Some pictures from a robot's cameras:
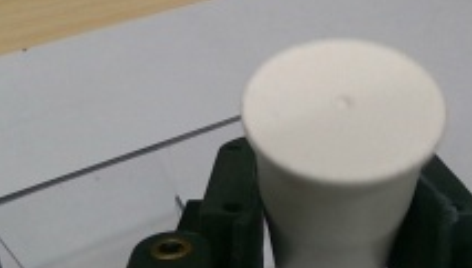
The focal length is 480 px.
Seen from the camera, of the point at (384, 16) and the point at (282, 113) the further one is the point at (384, 16).
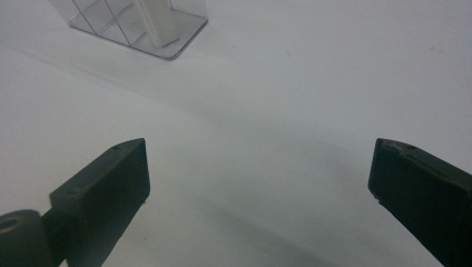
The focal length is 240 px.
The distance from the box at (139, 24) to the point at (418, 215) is 20 cm.
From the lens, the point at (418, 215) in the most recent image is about 7 cm away.
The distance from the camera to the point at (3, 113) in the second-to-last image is 26 cm.
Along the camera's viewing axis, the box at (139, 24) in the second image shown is 18 cm out.
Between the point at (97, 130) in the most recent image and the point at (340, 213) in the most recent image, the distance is 16 cm.
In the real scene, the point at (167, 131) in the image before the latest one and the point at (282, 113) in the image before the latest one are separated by 18 cm, point to point.
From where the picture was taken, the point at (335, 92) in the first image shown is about 8 cm away.
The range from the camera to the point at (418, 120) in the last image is 15 cm.
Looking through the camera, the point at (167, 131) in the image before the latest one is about 25 cm away.
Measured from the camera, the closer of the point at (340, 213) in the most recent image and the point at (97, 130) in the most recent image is the point at (340, 213) in the most recent image.
